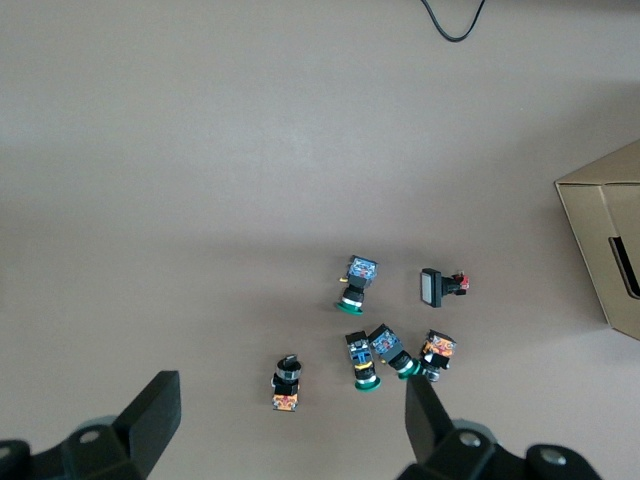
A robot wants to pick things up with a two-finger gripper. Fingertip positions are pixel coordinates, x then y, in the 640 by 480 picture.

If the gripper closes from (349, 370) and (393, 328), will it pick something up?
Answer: Yes

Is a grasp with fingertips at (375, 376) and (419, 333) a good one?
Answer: No

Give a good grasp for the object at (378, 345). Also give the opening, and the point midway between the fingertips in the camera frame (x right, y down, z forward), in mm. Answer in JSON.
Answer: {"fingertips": [[385, 317], [393, 374]], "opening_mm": 88, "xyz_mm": [97, 153, 564]}

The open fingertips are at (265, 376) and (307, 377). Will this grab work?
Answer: Yes

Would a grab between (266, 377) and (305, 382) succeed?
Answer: Yes

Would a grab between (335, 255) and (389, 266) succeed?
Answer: Yes

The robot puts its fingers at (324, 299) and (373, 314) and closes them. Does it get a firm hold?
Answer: Yes

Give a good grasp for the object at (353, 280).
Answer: [[333, 261], [387, 277]]

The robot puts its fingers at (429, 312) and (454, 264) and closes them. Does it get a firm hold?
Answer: Yes

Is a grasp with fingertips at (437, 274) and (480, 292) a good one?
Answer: No

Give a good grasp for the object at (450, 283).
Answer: [[443, 267], [444, 298]]

